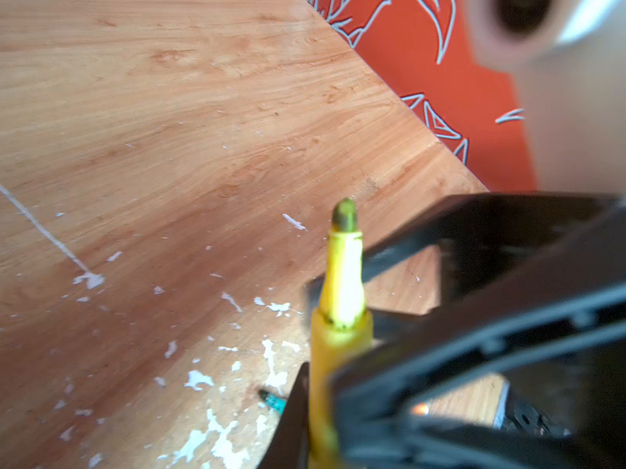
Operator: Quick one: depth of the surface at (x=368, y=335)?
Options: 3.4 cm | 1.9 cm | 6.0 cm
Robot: 6.0 cm
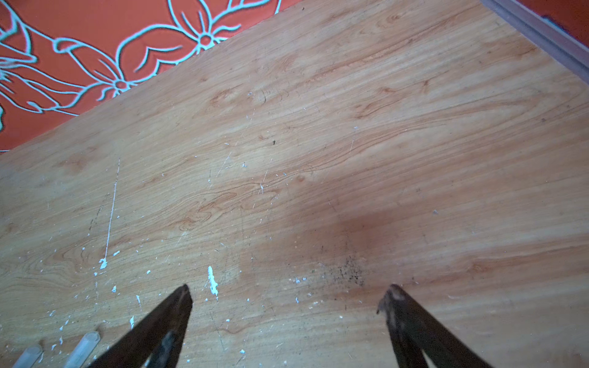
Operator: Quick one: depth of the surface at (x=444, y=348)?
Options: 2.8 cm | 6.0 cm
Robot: 6.0 cm
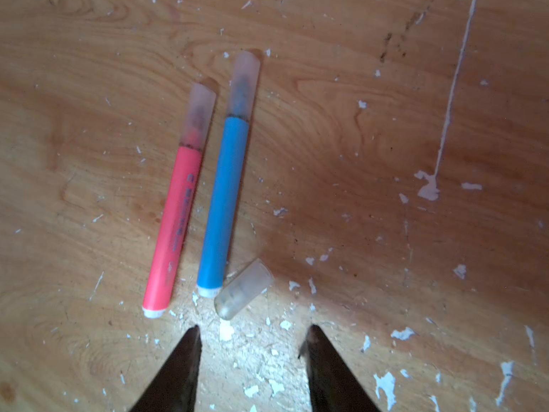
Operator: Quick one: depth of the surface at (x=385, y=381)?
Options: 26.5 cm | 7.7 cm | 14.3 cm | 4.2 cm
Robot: 14.3 cm
